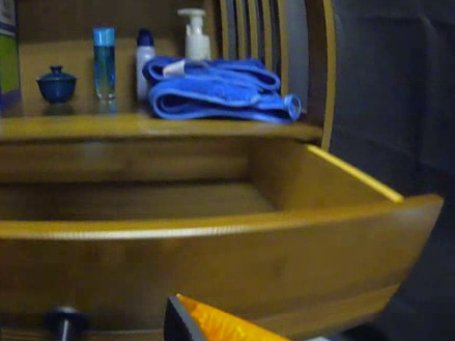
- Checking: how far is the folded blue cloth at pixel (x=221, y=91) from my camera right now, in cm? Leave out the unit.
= 39.1
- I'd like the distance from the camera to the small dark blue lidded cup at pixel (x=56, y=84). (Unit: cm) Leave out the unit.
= 49.8
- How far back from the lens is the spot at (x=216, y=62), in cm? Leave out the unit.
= 43.5
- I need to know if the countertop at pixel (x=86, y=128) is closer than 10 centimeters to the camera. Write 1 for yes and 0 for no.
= 0
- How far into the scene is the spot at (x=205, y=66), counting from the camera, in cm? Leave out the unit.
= 41.6
